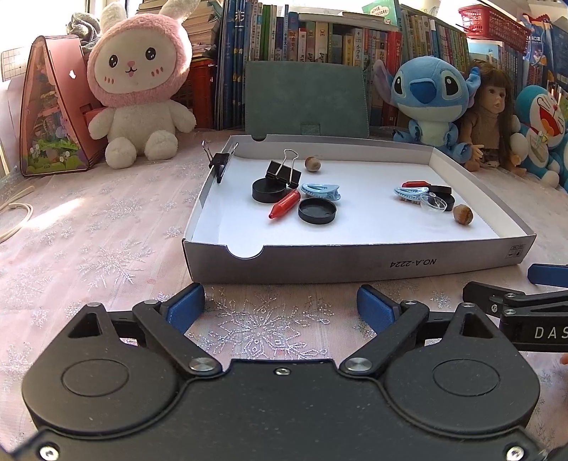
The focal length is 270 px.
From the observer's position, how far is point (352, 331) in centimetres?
13.9

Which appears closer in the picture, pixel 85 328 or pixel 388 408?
pixel 388 408

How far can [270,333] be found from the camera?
0.447 feet

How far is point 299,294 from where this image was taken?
0.160 m

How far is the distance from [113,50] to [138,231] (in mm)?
265

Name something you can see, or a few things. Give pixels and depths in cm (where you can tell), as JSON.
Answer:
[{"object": "blue hair clip", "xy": [321, 190], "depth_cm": 24.4}, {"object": "black binder clip", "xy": [282, 174], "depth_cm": 25.0}, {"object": "nut", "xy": [462, 214], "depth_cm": 22.3}, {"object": "shallow grey cardboard box lid", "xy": [355, 262], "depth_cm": 15.5}, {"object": "green pouch", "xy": [305, 99], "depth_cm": 41.0}, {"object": "cord", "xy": [27, 218]}]

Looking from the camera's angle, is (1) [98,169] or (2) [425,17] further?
(2) [425,17]

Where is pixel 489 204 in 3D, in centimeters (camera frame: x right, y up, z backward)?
(23.1, 2.2, -22.9)

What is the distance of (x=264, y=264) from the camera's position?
0.499 ft

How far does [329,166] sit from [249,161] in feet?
0.332

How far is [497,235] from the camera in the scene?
21.3 cm

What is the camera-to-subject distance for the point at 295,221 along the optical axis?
0.222 meters

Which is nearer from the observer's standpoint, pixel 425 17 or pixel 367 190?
pixel 367 190

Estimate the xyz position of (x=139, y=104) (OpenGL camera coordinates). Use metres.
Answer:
(-0.206, 0.173, -0.315)

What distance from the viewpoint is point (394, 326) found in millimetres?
77

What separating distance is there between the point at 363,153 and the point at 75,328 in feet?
1.177

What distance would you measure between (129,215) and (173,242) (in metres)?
0.071

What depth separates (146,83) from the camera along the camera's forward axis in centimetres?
29.3
